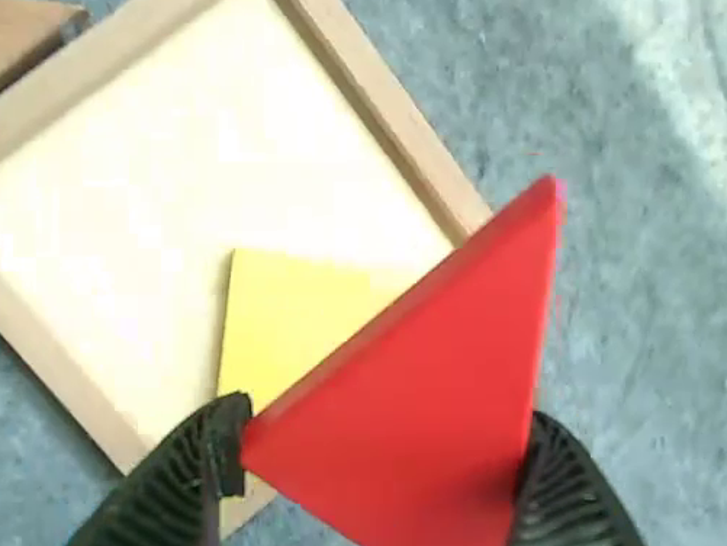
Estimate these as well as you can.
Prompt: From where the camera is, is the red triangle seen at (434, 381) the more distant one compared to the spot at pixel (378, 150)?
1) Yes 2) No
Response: 2

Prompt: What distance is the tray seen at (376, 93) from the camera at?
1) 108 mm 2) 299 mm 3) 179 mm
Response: 3

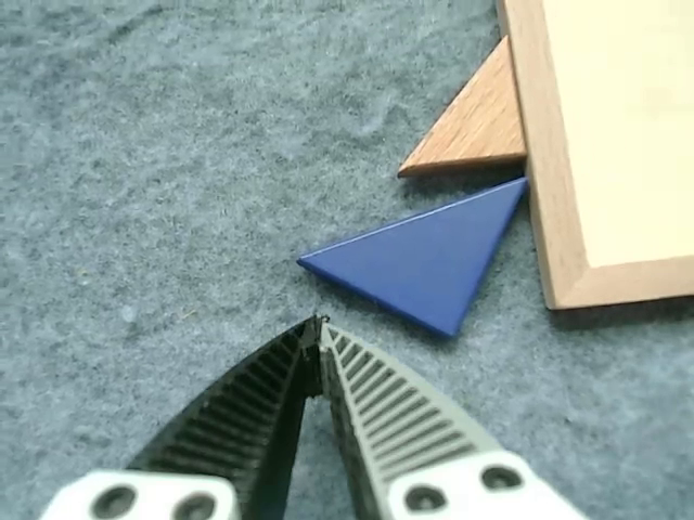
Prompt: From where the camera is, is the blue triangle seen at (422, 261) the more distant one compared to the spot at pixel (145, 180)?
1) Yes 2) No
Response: 2

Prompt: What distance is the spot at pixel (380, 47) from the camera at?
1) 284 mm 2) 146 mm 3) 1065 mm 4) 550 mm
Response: 2

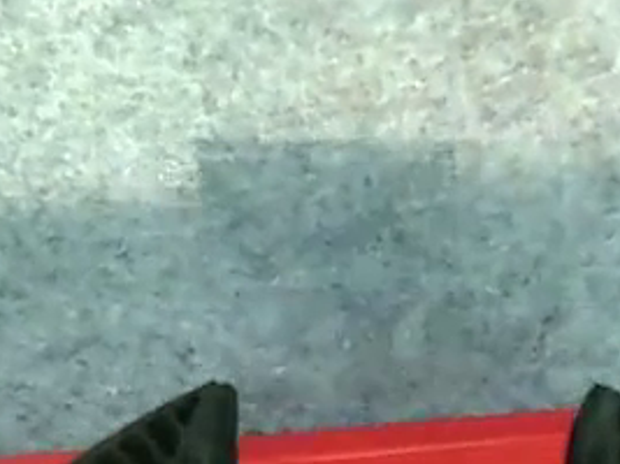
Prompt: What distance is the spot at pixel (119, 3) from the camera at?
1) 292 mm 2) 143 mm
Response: 2

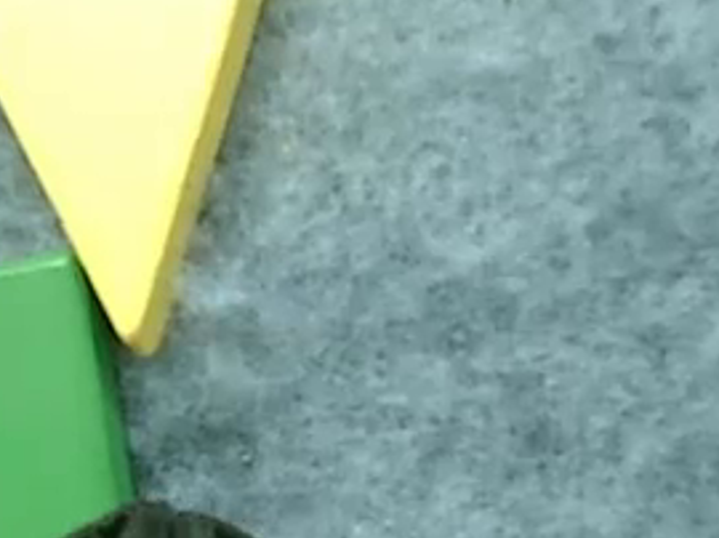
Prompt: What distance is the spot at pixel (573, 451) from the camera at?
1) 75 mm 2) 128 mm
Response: 2

